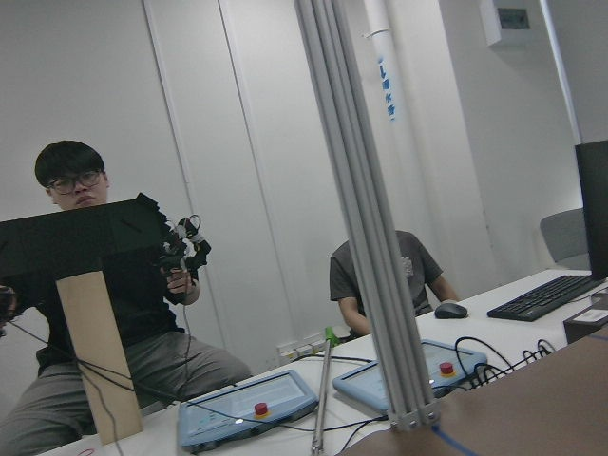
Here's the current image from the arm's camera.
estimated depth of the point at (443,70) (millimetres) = 2635
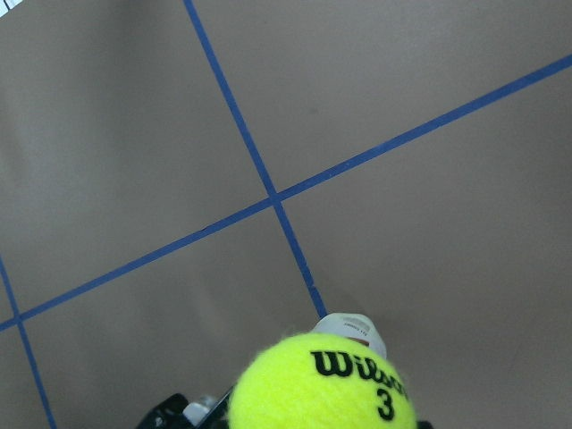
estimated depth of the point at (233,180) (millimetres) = 471
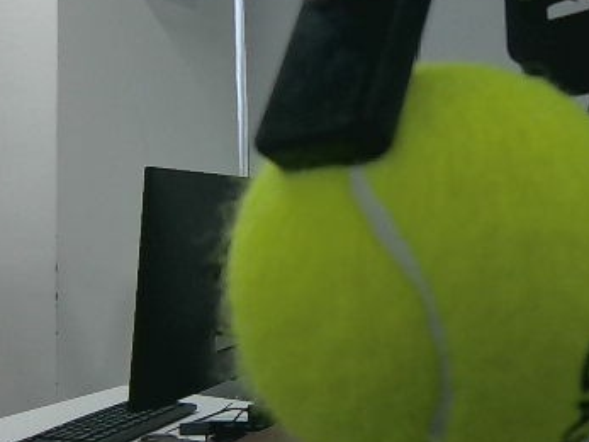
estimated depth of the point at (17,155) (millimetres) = 2401
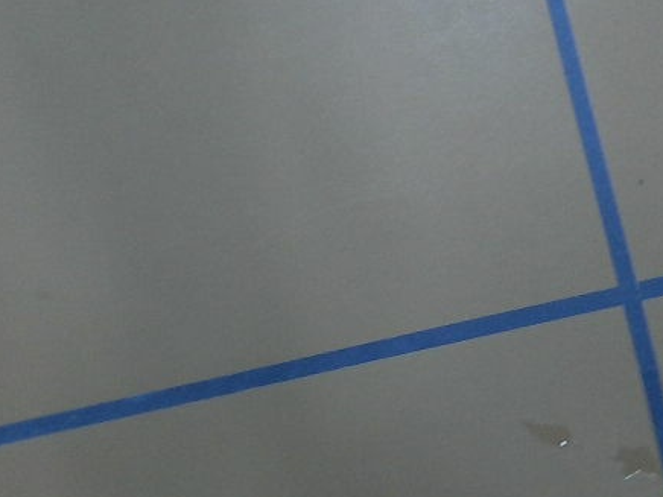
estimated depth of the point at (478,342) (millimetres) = 380
